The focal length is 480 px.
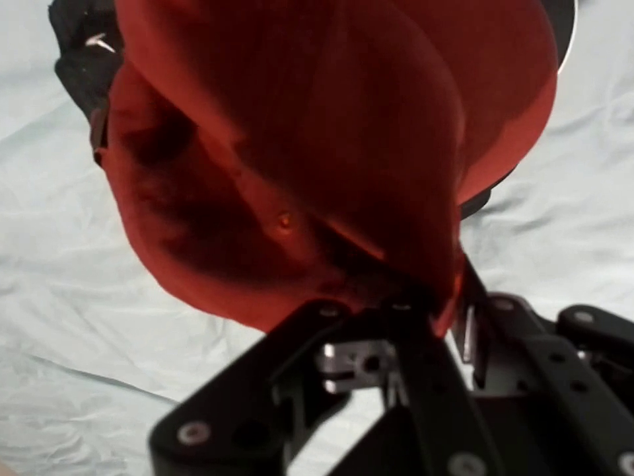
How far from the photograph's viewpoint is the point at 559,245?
1.398ft

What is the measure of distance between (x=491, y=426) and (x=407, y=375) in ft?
0.057

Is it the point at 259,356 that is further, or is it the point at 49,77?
the point at 49,77

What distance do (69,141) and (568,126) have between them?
42.8 centimetres

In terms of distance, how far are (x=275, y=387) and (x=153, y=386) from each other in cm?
73.1

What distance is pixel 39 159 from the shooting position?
0.485 metres

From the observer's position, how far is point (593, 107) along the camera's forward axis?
332 millimetres

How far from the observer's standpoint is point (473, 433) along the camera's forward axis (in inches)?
2.88

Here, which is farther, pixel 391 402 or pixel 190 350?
pixel 190 350

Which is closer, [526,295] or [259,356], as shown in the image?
[259,356]

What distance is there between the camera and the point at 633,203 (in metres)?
0.381

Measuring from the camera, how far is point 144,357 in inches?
27.73

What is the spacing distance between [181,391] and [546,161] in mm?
615

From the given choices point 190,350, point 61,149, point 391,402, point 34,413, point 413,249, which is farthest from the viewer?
point 34,413

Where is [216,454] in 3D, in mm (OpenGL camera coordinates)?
(-17, -36, -82)

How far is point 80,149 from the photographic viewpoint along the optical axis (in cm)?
46.6

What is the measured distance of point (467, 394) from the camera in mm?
85

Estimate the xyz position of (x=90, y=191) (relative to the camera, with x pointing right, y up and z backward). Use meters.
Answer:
(-0.226, 0.047, -0.503)

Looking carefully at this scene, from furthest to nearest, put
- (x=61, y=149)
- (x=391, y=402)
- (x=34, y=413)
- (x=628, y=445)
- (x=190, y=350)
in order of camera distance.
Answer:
(x=34, y=413), (x=190, y=350), (x=61, y=149), (x=391, y=402), (x=628, y=445)

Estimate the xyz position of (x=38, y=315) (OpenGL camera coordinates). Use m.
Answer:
(-0.373, -0.105, -0.679)

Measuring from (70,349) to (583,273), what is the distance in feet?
2.233

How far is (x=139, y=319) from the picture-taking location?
2.096 feet

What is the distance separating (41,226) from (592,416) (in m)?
0.593
